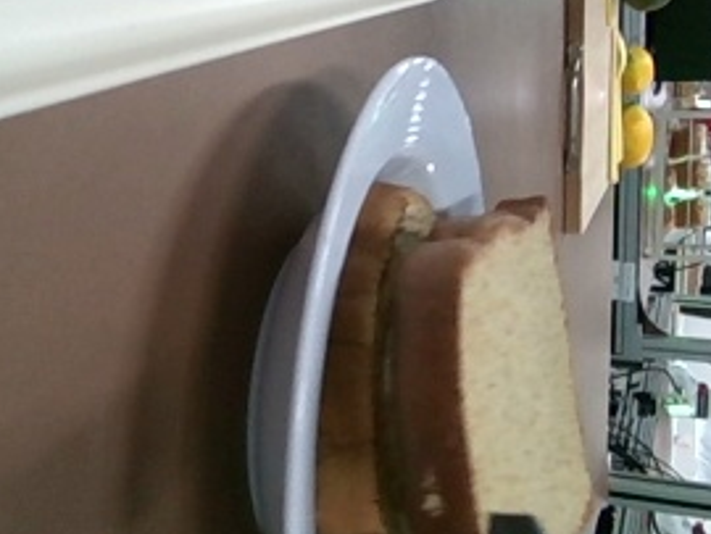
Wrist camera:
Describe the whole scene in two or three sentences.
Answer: A plate holding thick pieces of bread sits on a brownish surface, and the view is turned on its side. Beyond it are a wooden board or tray and some round yellow objects that look like lemons. The background is cluttered with metal framing, cables and green lights.
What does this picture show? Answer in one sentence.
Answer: It shows a sideways close-up of bread on a pale plate, with a wooden item and yellow fruit-like objects behind it.
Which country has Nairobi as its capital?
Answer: Kenya
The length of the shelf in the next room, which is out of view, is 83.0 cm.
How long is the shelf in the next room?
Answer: The shelf in the next room is 83.0 cm long.
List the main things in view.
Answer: Bread, plate, wooden board or tray, yellow round objects, cables, metal frame
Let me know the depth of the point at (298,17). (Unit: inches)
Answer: ~11.5 inches.
